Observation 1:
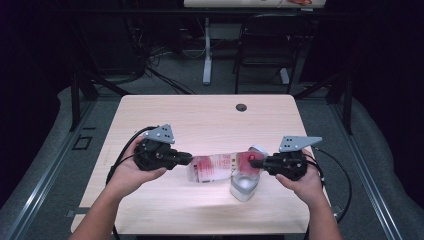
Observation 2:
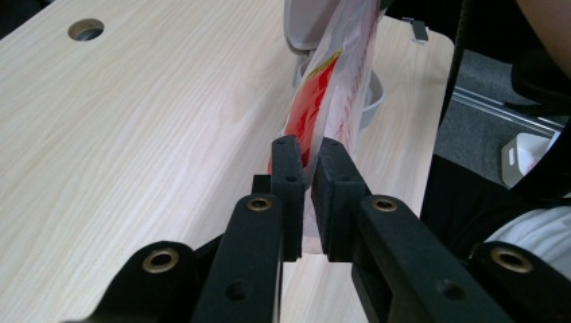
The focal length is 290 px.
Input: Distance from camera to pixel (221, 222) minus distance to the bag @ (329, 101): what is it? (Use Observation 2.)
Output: Around 7.2 inches
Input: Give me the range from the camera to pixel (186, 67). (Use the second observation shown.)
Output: Around 15.9 inches
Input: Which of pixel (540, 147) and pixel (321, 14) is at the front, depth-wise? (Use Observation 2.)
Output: Pixel (321, 14)
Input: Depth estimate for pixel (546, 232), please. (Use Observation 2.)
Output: Around 13.7 inches
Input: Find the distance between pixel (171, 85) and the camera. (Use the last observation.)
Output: Around 15.3 inches
